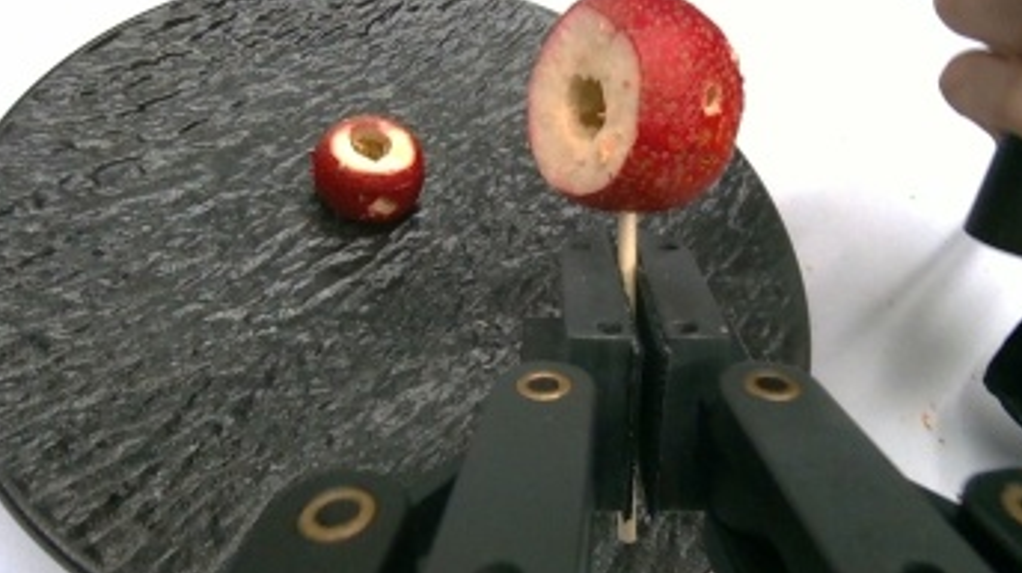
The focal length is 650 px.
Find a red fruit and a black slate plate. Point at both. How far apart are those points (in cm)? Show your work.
Red fruit: at (366, 155), depth ~ 17.0 cm
Black slate plate: at (203, 342), depth ~ 13.8 cm
Gap across the image ~ 5.2 cm
Depth gap = 17.0 - 13.8 = 3.2 cm
Straight-line distance = sqrt(gap across the image**2 + depth gap**2) = sqrt(5.2**2 + 3.2**2) = 6.1 cm
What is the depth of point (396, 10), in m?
0.217
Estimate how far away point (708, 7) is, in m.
0.325
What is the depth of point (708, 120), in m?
0.068
